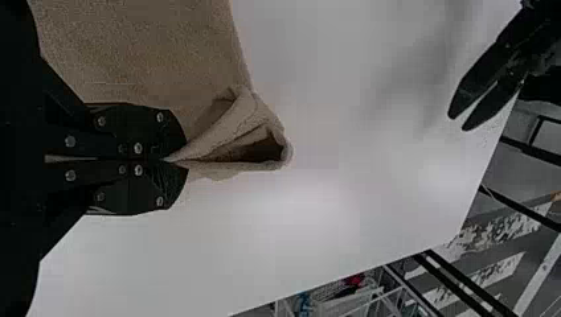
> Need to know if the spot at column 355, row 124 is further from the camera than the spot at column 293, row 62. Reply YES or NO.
YES.
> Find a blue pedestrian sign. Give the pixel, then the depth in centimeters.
The camera can't see the blue pedestrian sign from here.
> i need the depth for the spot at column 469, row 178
The depth is 62.7 cm.
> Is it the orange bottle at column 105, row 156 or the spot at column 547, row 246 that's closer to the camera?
I don't see any orange bottle in this image.
